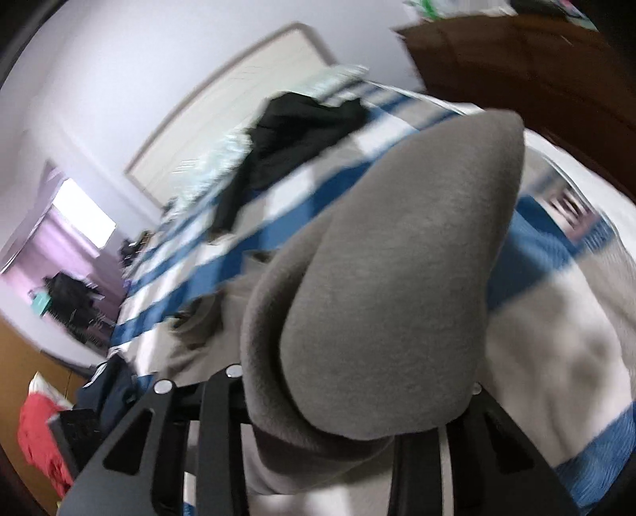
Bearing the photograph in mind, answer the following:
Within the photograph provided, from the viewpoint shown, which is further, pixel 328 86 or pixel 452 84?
pixel 328 86

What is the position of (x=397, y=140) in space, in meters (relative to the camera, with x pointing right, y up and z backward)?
(0.172, 0.284, -0.486)

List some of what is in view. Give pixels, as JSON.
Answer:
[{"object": "grey garment", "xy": [390, 286]}]

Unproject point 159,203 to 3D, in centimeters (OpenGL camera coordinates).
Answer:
(-139.8, 52.9, -172.1)

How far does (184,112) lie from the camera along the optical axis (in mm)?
1282

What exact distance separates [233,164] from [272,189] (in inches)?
29.80

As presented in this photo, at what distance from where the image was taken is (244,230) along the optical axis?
2.207 feet

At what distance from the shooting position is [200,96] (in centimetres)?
123.3

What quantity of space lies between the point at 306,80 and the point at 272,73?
25.1cm

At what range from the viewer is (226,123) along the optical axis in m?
1.412

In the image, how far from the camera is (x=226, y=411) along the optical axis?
6.1 centimetres

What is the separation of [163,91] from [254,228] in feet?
5.183

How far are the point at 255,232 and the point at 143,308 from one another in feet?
2.234

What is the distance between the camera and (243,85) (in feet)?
4.109

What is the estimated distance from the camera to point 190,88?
119.3 cm

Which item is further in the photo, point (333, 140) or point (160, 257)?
point (160, 257)

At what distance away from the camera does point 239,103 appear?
4.385 ft
